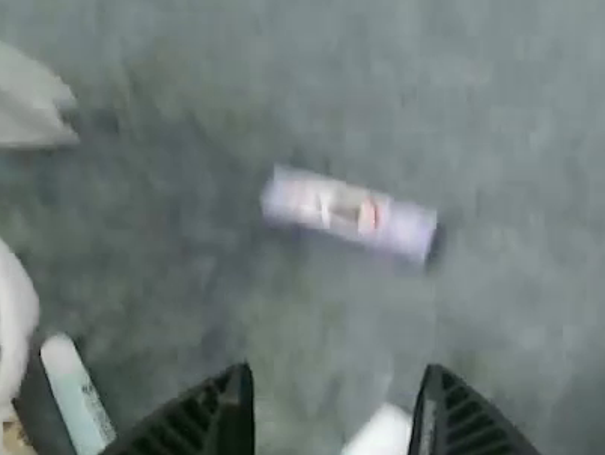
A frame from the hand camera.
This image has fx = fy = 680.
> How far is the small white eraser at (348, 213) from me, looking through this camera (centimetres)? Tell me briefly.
I'd say 24.7 cm.
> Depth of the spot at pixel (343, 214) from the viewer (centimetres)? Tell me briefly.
Somewhere near 24.6 cm.
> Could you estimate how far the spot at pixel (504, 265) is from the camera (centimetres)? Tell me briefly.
The spot at pixel (504, 265) sits about 24.4 cm away.
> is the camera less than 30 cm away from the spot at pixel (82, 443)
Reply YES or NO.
YES.
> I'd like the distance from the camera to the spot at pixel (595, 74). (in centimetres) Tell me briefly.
Depth: 30.8 cm.
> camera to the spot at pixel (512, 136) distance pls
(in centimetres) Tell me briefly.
It's roughly 28.8 cm from the lens.
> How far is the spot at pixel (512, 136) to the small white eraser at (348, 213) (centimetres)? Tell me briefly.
Around 8.9 cm, point to point.
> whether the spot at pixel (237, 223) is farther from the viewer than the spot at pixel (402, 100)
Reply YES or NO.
NO.
